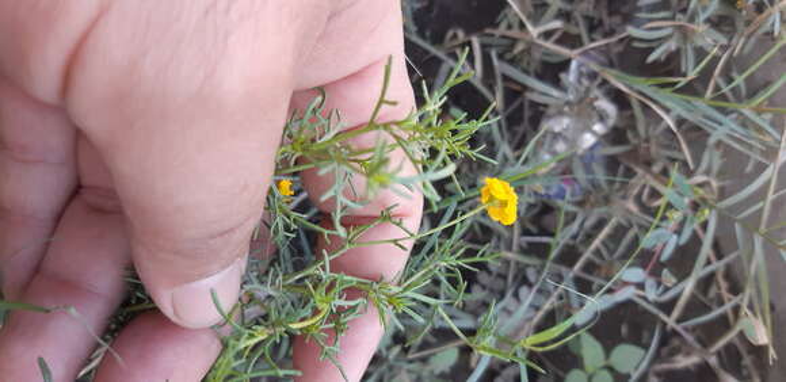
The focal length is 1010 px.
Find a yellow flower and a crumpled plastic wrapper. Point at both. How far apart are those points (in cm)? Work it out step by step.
Yellow flower: pixel (500, 201), depth ≈ 27.9 cm
Crumpled plastic wrapper: pixel (576, 123), depth ≈ 38.2 cm
Offset in the image plane ≈ 4.9 cm
Depth offset = 38.2 - 27.9 = 10.3 cm
Straight-line distance = √(offset in the image plane² + depth offset²) = √(4.9² + 10.3²) = 11.4 cm
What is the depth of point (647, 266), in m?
0.379
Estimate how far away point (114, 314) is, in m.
0.299
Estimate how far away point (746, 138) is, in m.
0.369
